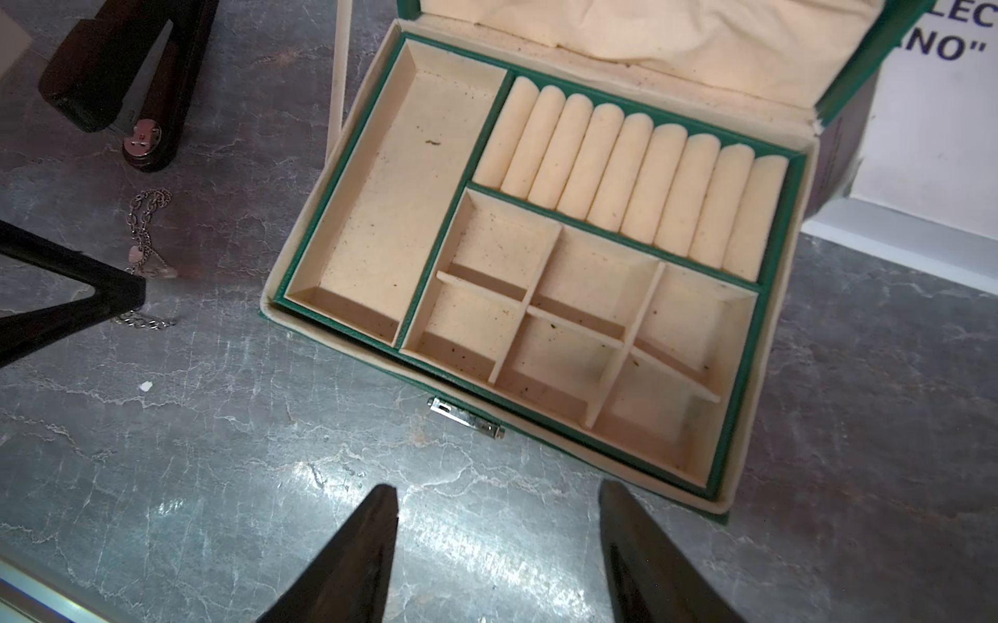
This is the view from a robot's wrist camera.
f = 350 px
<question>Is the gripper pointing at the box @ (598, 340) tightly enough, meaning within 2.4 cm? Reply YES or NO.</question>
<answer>NO.</answer>
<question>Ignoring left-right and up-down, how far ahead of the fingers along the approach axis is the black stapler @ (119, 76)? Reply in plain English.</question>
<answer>Around 20.3 cm forward.</answer>
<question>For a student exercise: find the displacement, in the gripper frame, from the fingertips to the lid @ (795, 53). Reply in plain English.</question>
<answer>About 13.8 cm to the right, 11.3 cm up and 13.1 cm forward.</answer>
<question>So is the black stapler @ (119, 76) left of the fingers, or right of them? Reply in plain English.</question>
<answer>That's left.</answer>
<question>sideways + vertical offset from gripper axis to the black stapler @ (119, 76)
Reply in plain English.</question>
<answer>To center the black stapler @ (119, 76) on the tool axis, the gripper moves 24.8 cm to the left and 11.1 cm up.</answer>
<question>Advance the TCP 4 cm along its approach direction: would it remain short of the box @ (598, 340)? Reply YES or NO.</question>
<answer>YES.</answer>
